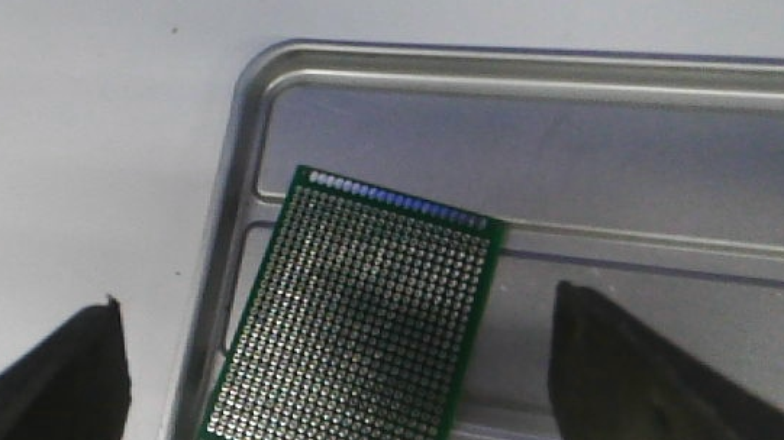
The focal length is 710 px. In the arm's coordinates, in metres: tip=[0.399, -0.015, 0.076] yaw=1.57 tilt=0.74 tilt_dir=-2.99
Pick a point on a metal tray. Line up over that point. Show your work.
Metal tray: at (636, 171)
Going straight down, the gripper lands at: (382, 379)
Offset right in the picture ~ 0.070 m
Offset up in the picture ~ 0.051 m
Picture right, in the arm's axes = (cos(yaw), sin(yaw)) = (cos(1.57), sin(1.57)) = (0.001, 1.000)
Picture up, in the arm's axes = (-sin(yaw), cos(yaw)) = (-1.000, 0.001)
Move = offset right * picture right + offset up * picture up = 0.070 * (0.001, 1.000) + 0.051 * (-1.000, 0.001) = (-0.051, 0.070) m
Goal = tip + move = (0.399, -0.015) + (-0.051, 0.070) = (0.348, 0.055) m
Distance to move = sqrt((-0.051)**2 + 0.070**2) = 0.087 m
Lined up before the move (within 0.02 m)? 0.087 >= 0.02, so no
